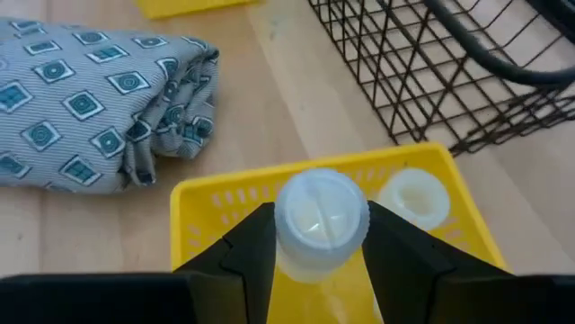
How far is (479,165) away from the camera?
22.3 centimetres

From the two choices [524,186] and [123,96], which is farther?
[524,186]

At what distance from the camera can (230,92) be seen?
0.832 ft

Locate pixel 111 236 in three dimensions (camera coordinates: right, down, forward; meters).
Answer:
(-0.118, 0.049, 0.193)

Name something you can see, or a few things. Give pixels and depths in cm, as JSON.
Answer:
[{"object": "small white round bottle", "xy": [320, 214], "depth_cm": 9.1}]

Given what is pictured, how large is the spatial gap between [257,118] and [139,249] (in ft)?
0.42

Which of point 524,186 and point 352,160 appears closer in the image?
point 352,160

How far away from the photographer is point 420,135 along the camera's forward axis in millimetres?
227

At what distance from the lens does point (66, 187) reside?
0.575 feet

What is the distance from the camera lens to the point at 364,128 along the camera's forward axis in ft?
0.78

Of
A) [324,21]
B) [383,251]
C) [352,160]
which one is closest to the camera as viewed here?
[383,251]

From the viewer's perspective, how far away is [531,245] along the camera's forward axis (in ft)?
0.64

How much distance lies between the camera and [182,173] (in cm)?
21.6

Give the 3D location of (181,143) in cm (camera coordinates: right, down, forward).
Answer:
(-7.3, -1.4, 19.8)

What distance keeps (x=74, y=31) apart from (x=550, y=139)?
0.37 m

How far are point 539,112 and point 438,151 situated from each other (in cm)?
17.4

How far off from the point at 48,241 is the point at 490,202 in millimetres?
306

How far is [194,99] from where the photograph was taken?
21.3 centimetres
